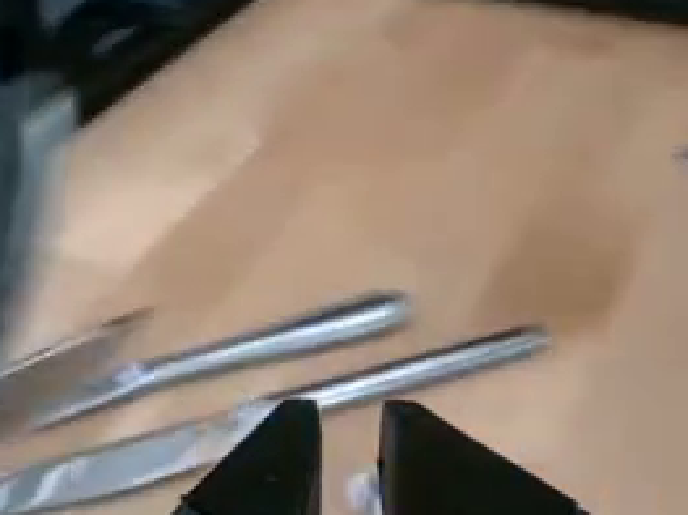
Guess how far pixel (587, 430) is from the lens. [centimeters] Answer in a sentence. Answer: The camera is separated from pixel (587, 430) by 29.9 cm.
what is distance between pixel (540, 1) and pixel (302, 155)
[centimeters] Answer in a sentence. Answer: A string stretched from pixel (540, 1) to pixel (302, 155) would measure 24.3 cm.
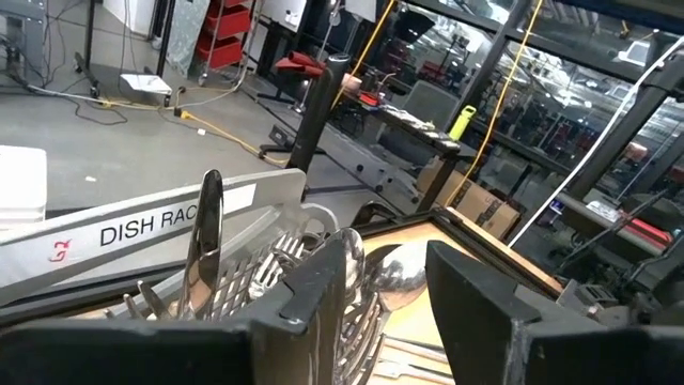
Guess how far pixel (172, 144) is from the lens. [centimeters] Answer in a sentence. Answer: The camera is separated from pixel (172, 144) by 239.3 cm.
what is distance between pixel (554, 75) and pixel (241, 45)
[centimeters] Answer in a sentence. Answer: A string stretched from pixel (554, 75) to pixel (241, 45) would measure 315.4 cm.
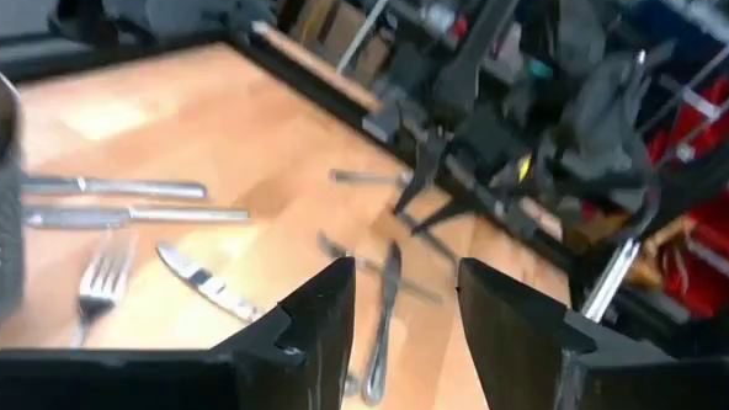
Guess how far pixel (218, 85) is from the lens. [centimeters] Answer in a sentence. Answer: The camera is separated from pixel (218, 85) by 58.2 cm.
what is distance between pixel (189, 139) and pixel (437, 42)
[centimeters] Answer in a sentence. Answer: A string stretched from pixel (189, 139) to pixel (437, 42) would measure 65.4 cm.
